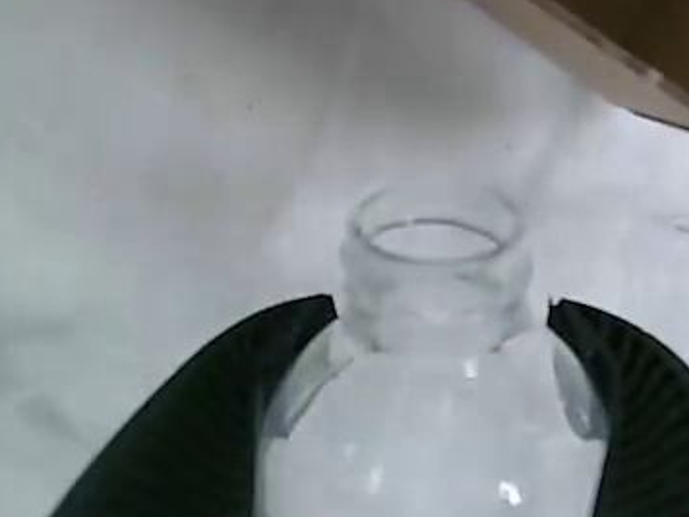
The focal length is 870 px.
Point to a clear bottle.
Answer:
(430, 423)

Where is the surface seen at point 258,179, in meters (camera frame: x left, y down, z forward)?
(0.014, -0.013, 0.145)

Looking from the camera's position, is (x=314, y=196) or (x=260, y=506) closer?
(x=260, y=506)

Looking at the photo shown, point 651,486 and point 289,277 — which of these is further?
point 289,277

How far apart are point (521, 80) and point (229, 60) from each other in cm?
4.7

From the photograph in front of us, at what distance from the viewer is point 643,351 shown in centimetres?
11.1

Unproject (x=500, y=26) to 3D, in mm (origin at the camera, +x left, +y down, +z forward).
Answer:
(-25, -37, 137)

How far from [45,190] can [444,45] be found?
6.8 centimetres

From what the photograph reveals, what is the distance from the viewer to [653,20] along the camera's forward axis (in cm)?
13.6

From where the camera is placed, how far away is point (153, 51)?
0.466 feet

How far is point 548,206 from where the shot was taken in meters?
0.14

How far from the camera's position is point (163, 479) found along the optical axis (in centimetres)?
9.6

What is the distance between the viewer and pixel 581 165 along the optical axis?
0.14m

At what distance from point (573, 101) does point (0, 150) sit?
0.302 ft

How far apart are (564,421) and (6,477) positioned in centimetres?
9.7

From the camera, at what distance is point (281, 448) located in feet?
0.36

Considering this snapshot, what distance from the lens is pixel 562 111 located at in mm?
141
